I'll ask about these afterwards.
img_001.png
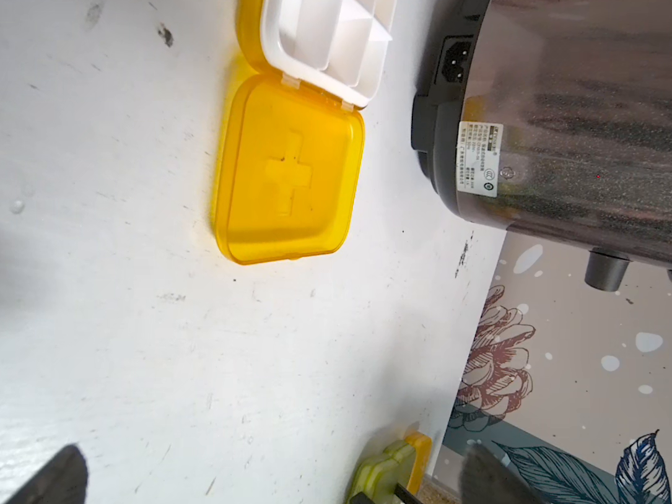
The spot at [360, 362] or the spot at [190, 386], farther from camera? The spot at [360, 362]
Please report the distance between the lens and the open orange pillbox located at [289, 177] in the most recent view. About 19.6 cm
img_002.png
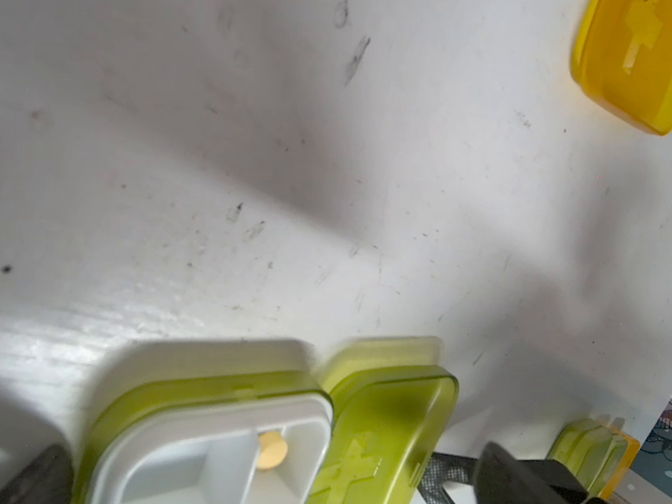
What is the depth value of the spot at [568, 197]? About 20.7 cm
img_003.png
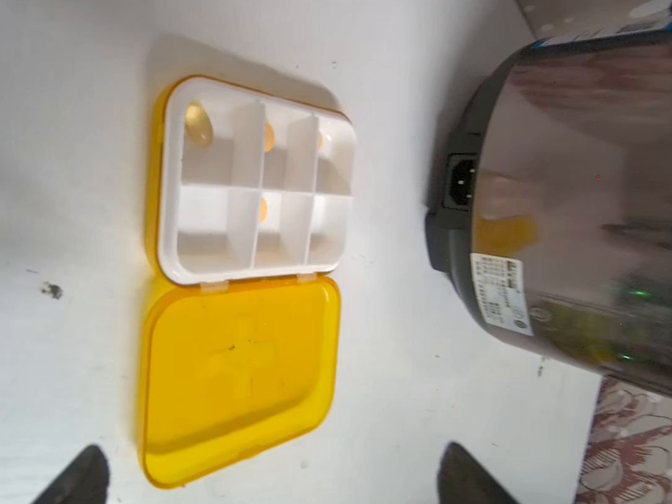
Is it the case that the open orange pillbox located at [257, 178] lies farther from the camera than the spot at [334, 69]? No
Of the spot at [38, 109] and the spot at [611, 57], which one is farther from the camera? The spot at [611, 57]
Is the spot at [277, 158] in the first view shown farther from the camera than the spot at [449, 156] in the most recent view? No
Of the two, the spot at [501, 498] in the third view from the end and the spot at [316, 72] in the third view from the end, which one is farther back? The spot at [316, 72] in the third view from the end
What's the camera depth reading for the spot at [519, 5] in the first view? About 26.0 cm
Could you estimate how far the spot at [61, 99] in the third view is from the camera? About 11.3 cm
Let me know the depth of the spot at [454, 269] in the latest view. About 26.4 cm
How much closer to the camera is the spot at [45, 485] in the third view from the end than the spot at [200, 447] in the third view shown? 9.1 cm
